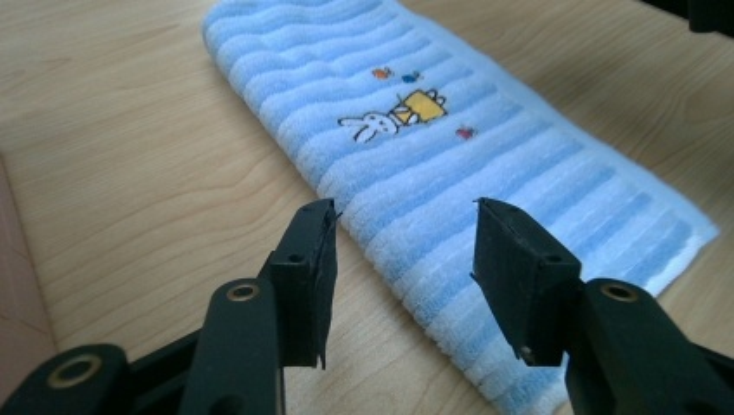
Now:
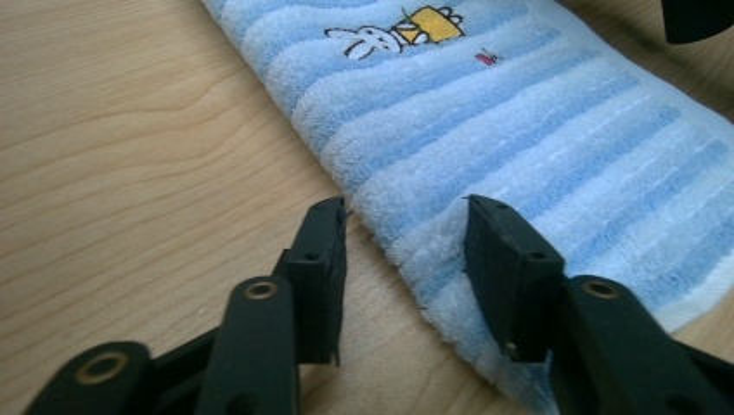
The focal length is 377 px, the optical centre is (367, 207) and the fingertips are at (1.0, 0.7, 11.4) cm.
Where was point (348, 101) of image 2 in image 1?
[358, 176]
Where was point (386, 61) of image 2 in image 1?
[386, 142]
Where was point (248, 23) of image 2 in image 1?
[280, 119]
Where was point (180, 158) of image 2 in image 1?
[236, 225]
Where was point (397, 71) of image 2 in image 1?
[395, 149]
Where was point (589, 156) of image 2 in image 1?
[544, 210]
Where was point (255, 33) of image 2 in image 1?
[286, 127]
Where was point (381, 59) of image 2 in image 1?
[382, 140]
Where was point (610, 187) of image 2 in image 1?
[562, 233]
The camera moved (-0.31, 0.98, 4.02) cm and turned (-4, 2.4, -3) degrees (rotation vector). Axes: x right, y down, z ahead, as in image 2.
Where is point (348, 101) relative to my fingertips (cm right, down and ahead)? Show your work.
In image 1: (358, 176)
Lens distortion: small
Corrected for the turn = (358, 176) rotated by (4, -2.4, 3) degrees = (344, 148)
Parallax in y = 148 - 101 = 47 px
Pixels from centre = 148 - 207 = -59 px
Depth = (focal length * move down - pixels from centre * move ahead) / parallax = (377 * 0.98 - (-59) * 4.02) / 47 = (369.46 - (-237.18)) / 47 = 606.64 / 47 = 12.9 cm
Right of the camera = (x - centre x) * depth / focal length = (348 - 367) * 12.9 / 377 = -0.7 cm
Down from the camera = (y - centre y) * depth / focal length = (101 - 207) * 12.9 / 377 = -3.6 cm
From the fingertips = (right, down, depth) - fingertips = (-0.7, -3.6, 12.9) - (1.0, 0.7, 11.4) = (-1.7, -4.3, 1.5) cm
Between the fingers? no
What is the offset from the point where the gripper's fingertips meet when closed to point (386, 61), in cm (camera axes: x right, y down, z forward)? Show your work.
In image 1: (386, 142)
Lens distortion: small
Corrected for the turn = (386, 142) rotated by (4, -2.4, 3) degrees = (374, 115)
Parallax in y = 115 - 61 = 54 px
Pixels from centre = 115 - 207 = -92 px
Depth = (focal length * move down - pixels from centre * move ahead) / parallax = (377 * 0.98 - (-92) * 4.02) / 54 = (369.46 - (-369.84)) / 54 = 739.3 / 54 = 13.7 cm
Right of the camera = (x - centre x) * depth / focal length = (386 - 367) * 13.7 / 377 = 0.7 cm
Down from the camera = (y - centre y) * depth / focal length = (61 - 207) * 13.7 / 377 = -5.3 cm
From the fingertips = (right, down, depth) - fingertips = (0.7, -5.3, 13.7) - (1.0, 0.7, 11.4) = (-0.3, -6.0, 2.3) cm
Between the fingers? no
